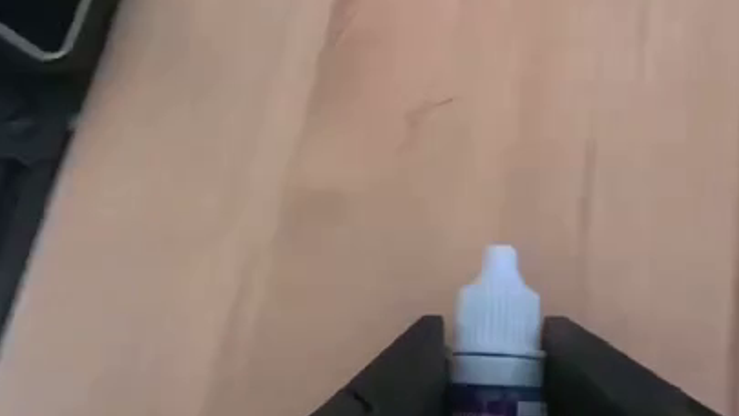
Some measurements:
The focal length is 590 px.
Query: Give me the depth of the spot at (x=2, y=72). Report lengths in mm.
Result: Approx. 149mm.
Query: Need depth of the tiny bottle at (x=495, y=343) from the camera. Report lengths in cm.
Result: Approx. 9.2cm.
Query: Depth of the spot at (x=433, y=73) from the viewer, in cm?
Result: Approx. 13.0cm.
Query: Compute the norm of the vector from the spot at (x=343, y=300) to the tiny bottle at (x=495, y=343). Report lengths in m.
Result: Approx. 0.038m.
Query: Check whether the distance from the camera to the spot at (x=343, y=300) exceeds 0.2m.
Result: No.
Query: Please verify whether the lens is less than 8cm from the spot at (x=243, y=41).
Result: No.
